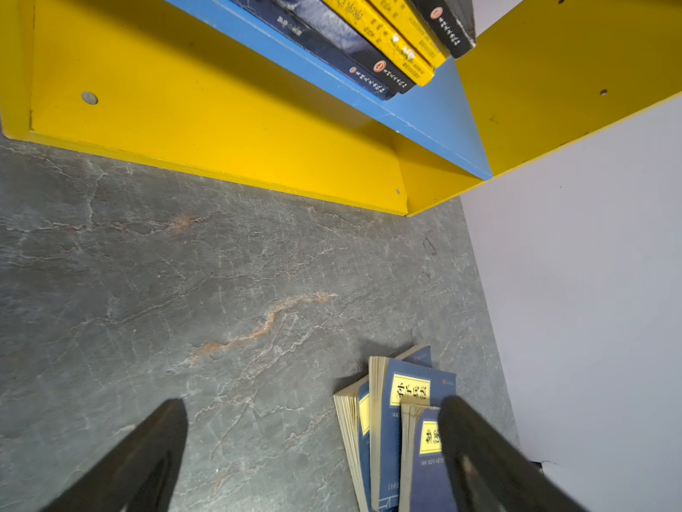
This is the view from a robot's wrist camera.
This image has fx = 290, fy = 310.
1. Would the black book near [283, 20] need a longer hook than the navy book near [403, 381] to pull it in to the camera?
no
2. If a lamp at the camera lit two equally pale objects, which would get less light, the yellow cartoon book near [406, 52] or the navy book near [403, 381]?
the navy book
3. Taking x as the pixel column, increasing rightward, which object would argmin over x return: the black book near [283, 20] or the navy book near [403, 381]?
the black book
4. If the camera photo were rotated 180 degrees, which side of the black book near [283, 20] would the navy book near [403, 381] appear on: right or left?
left
